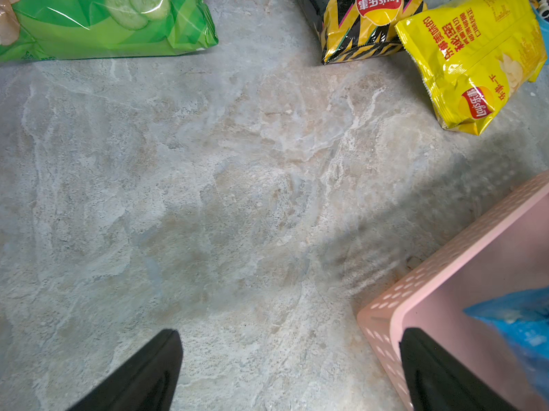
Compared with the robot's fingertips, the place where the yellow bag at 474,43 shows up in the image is higher.
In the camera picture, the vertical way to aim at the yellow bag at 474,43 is up.
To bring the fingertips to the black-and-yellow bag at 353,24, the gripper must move 0.08 metres right, 0.15 metres up and 0.29 metres forward.
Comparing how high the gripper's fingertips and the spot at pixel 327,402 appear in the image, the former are higher.
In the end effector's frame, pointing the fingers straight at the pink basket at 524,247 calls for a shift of 0.27 metres right and 0.07 metres down.
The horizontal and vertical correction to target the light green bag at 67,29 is 0.21 metres left and 0.13 metres up.
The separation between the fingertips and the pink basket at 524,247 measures 0.33 metres.
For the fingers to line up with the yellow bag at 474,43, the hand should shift 0.22 metres right.
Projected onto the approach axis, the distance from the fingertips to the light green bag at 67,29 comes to 0.21 metres.
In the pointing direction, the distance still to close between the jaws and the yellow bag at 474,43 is 0.27 metres.
